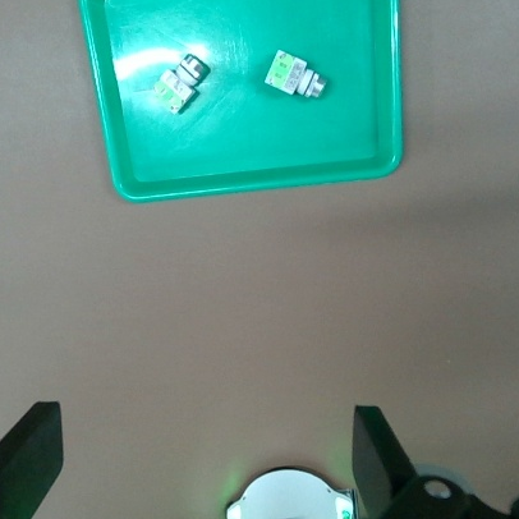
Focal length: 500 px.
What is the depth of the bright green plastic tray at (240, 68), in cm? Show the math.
Physical size: about 33.4 cm
Endpoints: (97, 83), (398, 52)
Apparent size = sqrt((398 - 97)^2 + (83 - 52)^2) = 303 px
Depth = focal length * physical size / apparent size = 500 * 33.4 / 303 = 55.1 cm
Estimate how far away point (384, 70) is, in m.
0.547
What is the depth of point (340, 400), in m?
0.689
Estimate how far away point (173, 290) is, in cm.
65.1
